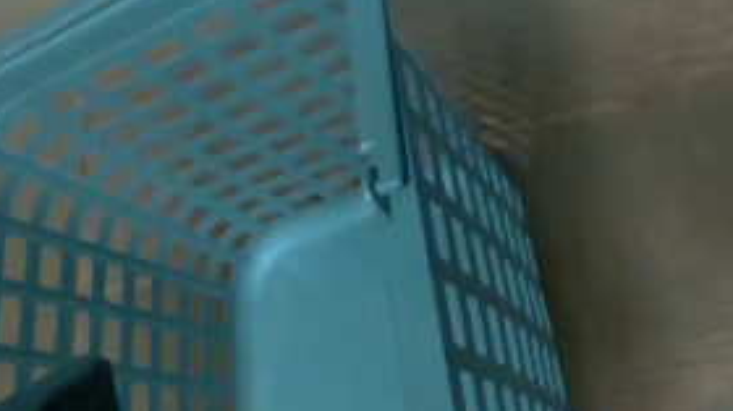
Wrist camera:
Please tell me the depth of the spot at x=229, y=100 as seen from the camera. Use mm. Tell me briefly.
Approximately 497 mm.
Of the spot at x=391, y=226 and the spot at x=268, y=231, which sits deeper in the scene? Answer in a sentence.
The spot at x=268, y=231, it's more distant.
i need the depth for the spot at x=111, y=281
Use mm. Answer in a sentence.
That's 561 mm.
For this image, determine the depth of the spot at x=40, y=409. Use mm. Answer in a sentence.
The depth is 90 mm.
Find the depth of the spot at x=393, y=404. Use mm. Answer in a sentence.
The camera is 564 mm from the spot at x=393, y=404.
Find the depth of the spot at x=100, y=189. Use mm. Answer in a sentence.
The spot at x=100, y=189 sits about 547 mm away.
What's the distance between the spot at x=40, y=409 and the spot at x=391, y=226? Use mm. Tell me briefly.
approx 217 mm
